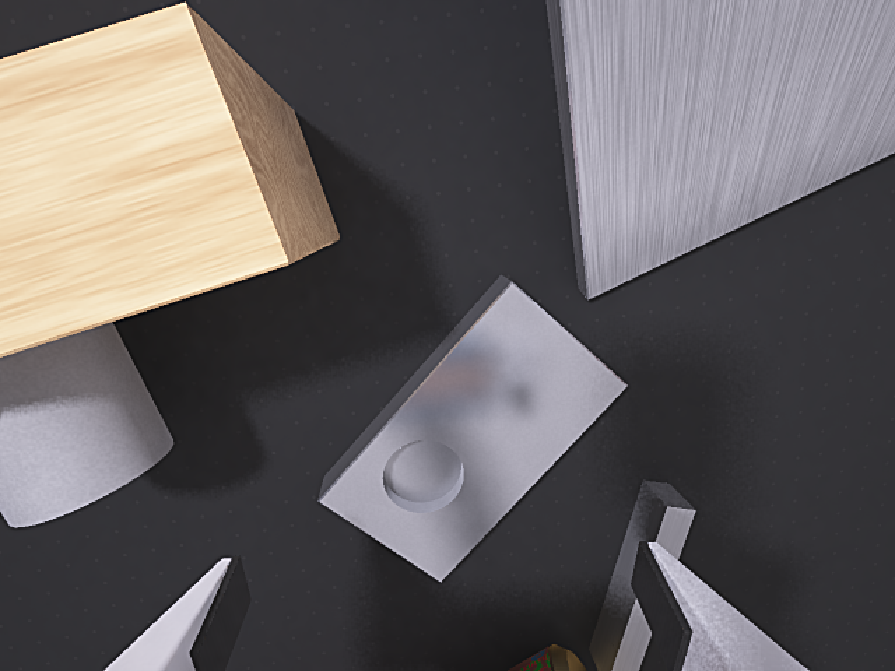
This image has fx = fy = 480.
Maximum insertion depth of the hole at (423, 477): 6 millimetres
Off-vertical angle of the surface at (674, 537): 90 degrees
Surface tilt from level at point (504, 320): 0 degrees
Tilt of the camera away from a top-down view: 15 degrees
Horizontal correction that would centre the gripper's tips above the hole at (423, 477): 4 millimetres
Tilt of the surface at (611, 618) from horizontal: 90 degrees
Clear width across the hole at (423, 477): 25 millimetres
